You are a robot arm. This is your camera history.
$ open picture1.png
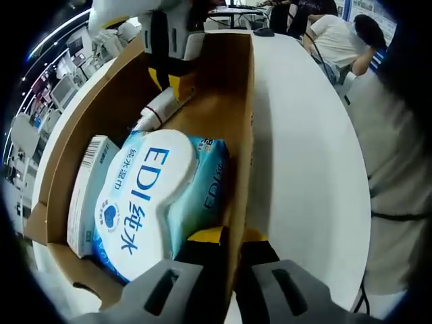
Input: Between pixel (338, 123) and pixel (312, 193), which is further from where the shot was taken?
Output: Measured from the camera, the farther of pixel (312, 193) and pixel (338, 123) is pixel (338, 123).
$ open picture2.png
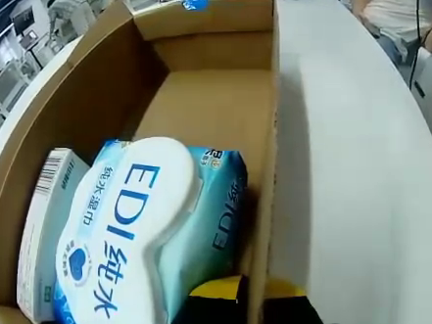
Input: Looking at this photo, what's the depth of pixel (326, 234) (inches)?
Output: From where the picture was taken, pixel (326, 234) is about 4.6 inches away.
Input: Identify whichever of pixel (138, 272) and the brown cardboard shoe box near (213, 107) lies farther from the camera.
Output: Of pixel (138, 272) and the brown cardboard shoe box near (213, 107), the more distant from the viewpoint is the brown cardboard shoe box near (213, 107).
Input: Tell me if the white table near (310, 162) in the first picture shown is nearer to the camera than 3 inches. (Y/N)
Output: N
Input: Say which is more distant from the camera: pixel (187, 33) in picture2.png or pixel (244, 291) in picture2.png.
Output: Comparing how far pixel (187, 33) in picture2.png and pixel (244, 291) in picture2.png are from the camera, the farther is pixel (187, 33) in picture2.png.
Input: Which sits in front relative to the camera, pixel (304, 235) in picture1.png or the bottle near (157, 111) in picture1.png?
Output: Weighing pixel (304, 235) in picture1.png against the bottle near (157, 111) in picture1.png for camera distance, the nearer is pixel (304, 235) in picture1.png.
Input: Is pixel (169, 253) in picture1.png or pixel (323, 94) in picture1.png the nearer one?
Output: Out of pixel (169, 253) in picture1.png and pixel (323, 94) in picture1.png, closest to the camera is pixel (169, 253) in picture1.png.
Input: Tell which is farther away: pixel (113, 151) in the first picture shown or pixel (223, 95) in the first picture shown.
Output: Comparing pixel (223, 95) in the first picture shown and pixel (113, 151) in the first picture shown, the more distant object is pixel (223, 95) in the first picture shown.
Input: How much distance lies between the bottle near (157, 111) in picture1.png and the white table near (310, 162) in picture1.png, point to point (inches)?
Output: Straight-line distance, the bottle near (157, 111) in picture1.png to the white table near (310, 162) in picture1.png: 7.5 inches.
